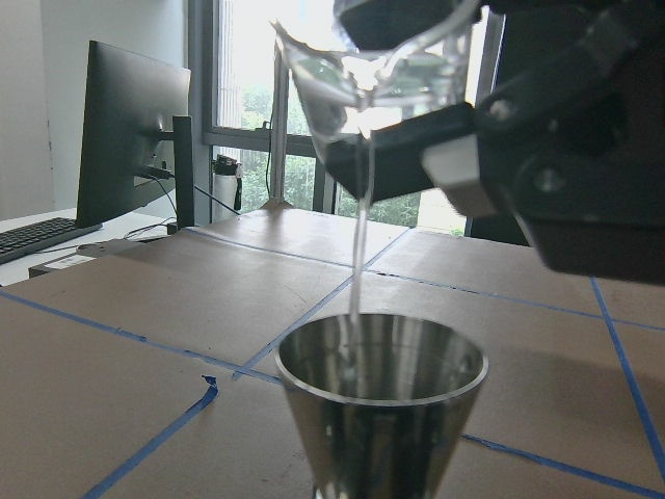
how far the cup at pixel <374, 73> from point <560, 420>
Use a full sentence.
The segment joining the cup at pixel <374, 73> and point <560, 420> has a length of 0.431 m.
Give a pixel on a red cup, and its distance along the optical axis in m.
I can't see the red cup here.
